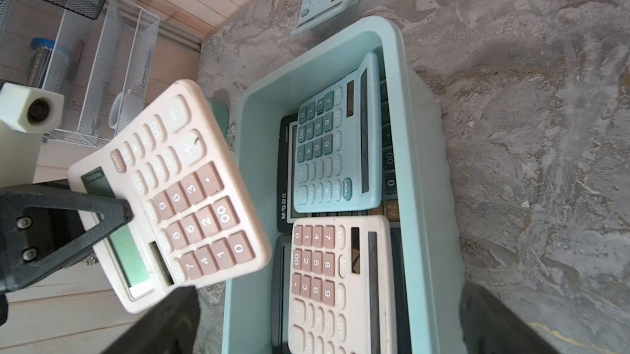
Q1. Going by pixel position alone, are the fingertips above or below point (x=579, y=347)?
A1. The fingertips appear above point (x=579, y=347) in the photo.

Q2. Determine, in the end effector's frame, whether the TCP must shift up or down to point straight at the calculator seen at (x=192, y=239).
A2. Shift down.

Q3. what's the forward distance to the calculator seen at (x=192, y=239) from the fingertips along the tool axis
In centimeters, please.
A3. Approx. 8.8 cm.

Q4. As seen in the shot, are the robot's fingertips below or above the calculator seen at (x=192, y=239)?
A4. In the shot, the robot's fingertips are below the calculator seen at (x=192, y=239).

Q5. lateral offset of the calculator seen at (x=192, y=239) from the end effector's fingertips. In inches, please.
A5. Close to 3.8 in left.

